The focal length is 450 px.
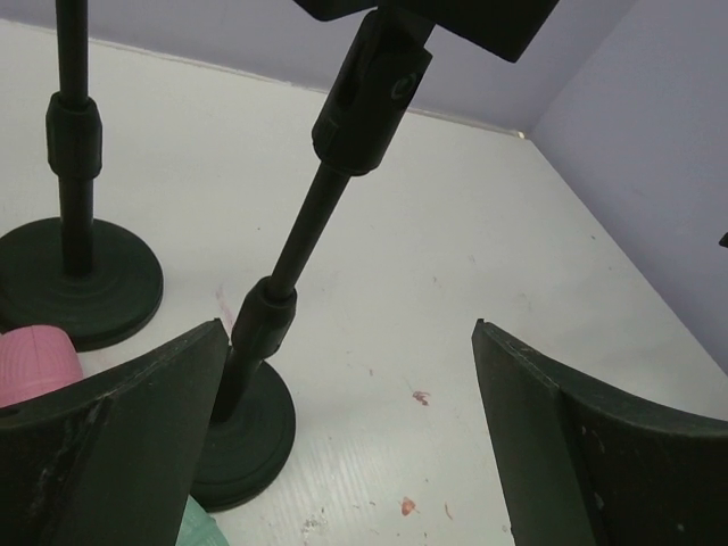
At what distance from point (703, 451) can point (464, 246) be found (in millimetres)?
529

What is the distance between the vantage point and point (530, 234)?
662 mm

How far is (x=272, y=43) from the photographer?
1.927 feet

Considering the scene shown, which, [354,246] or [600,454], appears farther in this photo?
[354,246]

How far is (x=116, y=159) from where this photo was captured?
1.319 ft

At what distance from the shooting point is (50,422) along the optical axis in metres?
0.070

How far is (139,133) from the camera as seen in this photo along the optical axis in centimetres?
43.5

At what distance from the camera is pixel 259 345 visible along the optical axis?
209 mm

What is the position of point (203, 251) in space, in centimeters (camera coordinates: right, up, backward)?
(-14.1, 2.3, -38.1)

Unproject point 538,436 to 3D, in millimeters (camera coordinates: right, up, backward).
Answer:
(36, -33, -93)

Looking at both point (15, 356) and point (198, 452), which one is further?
point (15, 356)

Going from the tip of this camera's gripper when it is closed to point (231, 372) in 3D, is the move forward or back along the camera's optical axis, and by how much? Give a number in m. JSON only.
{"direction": "forward", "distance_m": 0.088}

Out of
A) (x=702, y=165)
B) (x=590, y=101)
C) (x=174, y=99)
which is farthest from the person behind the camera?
(x=590, y=101)

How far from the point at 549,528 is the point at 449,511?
0.277 meters

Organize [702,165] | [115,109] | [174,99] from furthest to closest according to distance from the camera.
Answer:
[702,165] → [174,99] → [115,109]

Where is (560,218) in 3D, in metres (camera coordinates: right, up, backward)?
(0.326, 0.100, -0.748)

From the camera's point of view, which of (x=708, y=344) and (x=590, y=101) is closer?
(x=708, y=344)

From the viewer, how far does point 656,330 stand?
656 millimetres

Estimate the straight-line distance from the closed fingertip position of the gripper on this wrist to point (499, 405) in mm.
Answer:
54

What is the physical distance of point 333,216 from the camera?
488 mm

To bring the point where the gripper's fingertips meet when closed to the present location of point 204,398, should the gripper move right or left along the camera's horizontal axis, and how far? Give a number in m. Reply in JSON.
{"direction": "left", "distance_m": 0.042}

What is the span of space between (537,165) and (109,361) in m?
0.797

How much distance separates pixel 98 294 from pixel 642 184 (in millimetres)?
850

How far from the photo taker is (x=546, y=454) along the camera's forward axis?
89 mm

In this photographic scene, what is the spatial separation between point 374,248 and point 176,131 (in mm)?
240

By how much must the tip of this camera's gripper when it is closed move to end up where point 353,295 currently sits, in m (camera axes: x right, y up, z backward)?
(-0.007, 0.003, -0.279)

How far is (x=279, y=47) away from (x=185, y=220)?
33.1 cm
